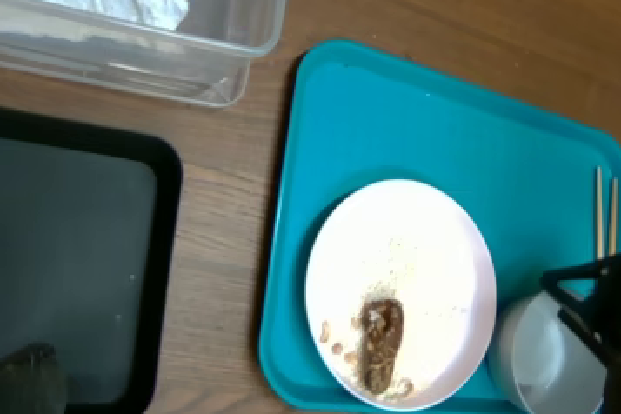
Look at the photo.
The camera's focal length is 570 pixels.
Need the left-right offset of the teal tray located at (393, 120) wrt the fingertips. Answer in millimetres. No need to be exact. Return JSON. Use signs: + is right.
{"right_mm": 53}

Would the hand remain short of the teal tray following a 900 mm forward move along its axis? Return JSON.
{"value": false}

